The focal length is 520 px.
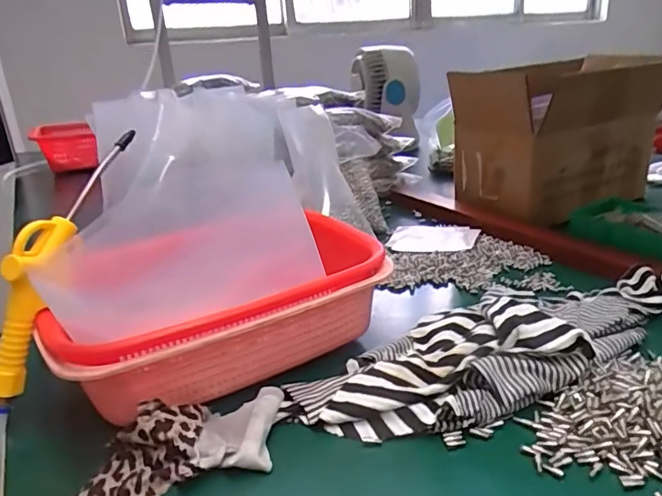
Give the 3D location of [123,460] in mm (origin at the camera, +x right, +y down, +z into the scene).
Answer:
(-147, 151, 378)

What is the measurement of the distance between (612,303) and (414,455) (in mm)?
260

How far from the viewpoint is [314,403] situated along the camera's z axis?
0.414 meters

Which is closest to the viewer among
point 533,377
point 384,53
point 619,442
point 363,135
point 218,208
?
point 619,442

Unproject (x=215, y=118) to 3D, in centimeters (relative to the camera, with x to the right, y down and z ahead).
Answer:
(-20.4, -22.9, 93.2)

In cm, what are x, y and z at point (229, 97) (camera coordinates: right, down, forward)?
(-16.9, -25.3, 88.0)

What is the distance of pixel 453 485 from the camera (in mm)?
346

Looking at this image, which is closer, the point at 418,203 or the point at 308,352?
the point at 308,352

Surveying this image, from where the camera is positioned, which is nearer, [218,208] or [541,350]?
[541,350]

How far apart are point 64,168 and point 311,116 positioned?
3.433ft

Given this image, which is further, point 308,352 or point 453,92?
point 453,92

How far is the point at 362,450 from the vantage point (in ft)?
1.229

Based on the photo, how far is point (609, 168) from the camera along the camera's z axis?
76.8 centimetres

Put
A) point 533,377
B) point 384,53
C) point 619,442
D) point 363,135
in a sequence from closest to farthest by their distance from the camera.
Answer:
1. point 619,442
2. point 533,377
3. point 363,135
4. point 384,53

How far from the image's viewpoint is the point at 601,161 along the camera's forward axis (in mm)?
744

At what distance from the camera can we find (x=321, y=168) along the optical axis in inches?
25.89

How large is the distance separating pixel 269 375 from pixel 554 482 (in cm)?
23.2

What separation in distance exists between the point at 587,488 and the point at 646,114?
0.636m

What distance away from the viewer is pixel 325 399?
41.2 centimetres

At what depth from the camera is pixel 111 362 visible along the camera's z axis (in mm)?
366

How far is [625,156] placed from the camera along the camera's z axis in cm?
77.7

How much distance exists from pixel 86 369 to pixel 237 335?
0.106 metres

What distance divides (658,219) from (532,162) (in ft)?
0.569
